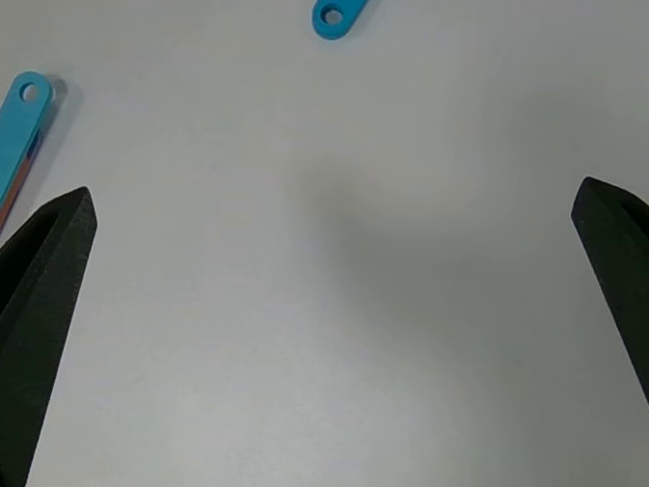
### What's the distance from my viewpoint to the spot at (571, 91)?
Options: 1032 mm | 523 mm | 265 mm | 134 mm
265 mm

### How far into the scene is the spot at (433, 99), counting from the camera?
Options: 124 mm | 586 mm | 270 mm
270 mm

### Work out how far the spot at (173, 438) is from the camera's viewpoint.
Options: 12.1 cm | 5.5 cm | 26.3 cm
26.3 cm

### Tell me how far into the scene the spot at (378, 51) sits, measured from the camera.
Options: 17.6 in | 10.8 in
10.8 in

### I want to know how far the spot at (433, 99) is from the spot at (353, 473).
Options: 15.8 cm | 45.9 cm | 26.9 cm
15.8 cm

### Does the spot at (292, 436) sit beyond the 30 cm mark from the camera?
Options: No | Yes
No

